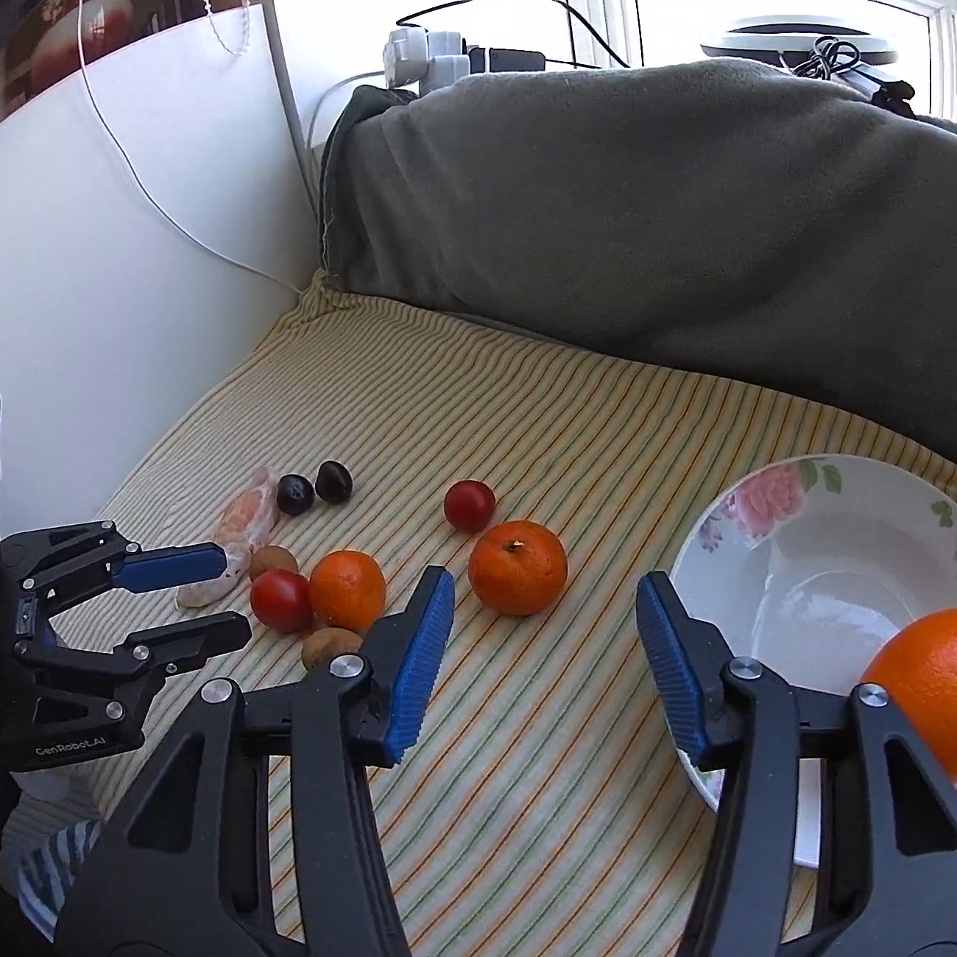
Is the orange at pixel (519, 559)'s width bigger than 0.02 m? yes
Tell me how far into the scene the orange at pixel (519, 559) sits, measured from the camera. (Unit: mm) roughly 172 mm
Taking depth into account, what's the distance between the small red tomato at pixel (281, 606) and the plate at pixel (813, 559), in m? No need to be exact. roughly 0.24 m
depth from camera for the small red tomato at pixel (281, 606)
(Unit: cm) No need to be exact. roughly 18 cm
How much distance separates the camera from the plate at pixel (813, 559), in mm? roughly 174 mm
